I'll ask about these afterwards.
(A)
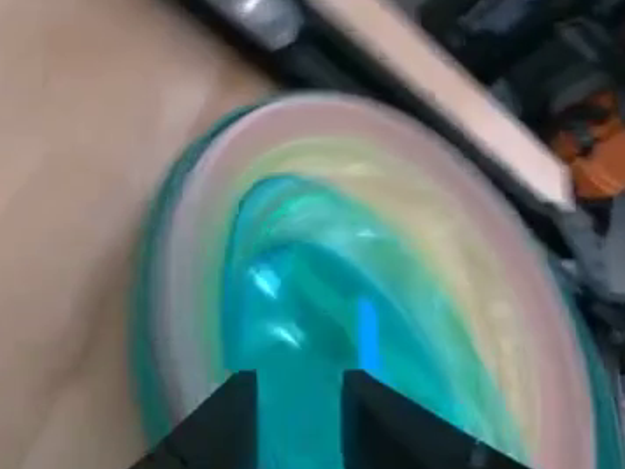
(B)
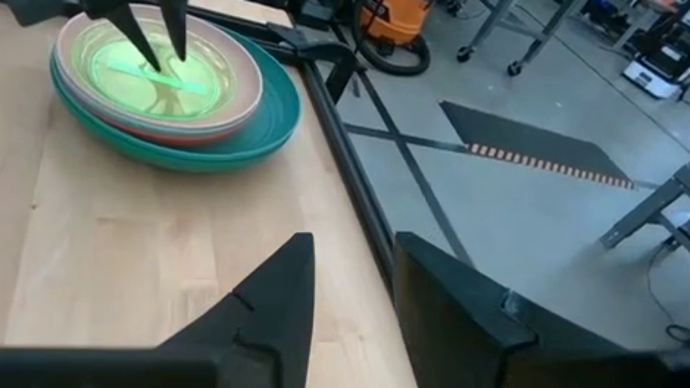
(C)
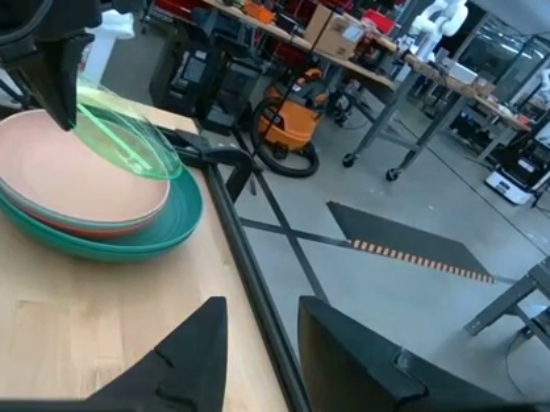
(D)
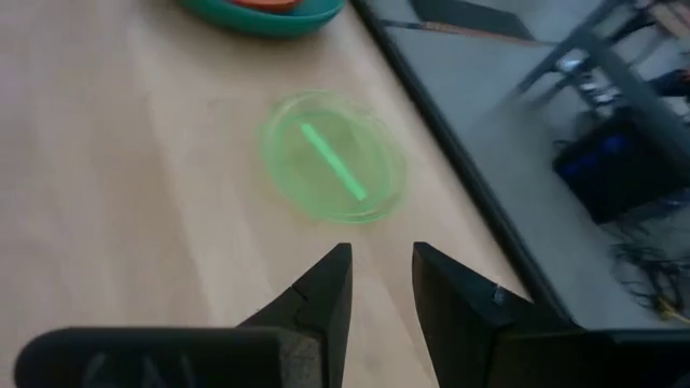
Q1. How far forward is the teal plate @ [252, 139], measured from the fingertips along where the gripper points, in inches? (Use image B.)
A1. around 14.5in

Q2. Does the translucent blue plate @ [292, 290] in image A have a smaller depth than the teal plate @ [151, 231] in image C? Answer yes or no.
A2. yes

